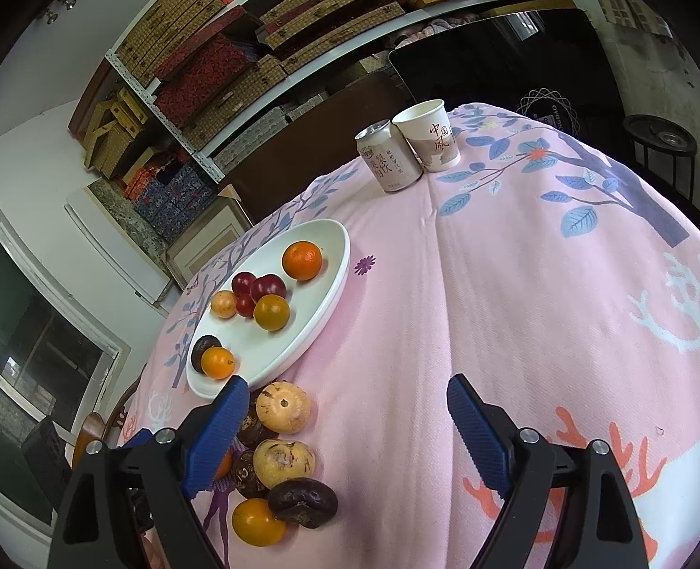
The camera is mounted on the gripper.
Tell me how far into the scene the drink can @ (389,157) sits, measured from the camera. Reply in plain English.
The camera depth at the drink can @ (389,157) is 332 mm.
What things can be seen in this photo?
Pink patterned tablecloth, white dish, small round fruits, brown and dark roundish items, can, paper cup, black stool, shelves with boxes, gripper fingers
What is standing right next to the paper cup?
A drink can
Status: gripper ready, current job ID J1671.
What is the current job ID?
J1671
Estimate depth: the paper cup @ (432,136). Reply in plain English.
The camera's distance to the paper cup @ (432,136) comes out to 298 mm.
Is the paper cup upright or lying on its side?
Upright
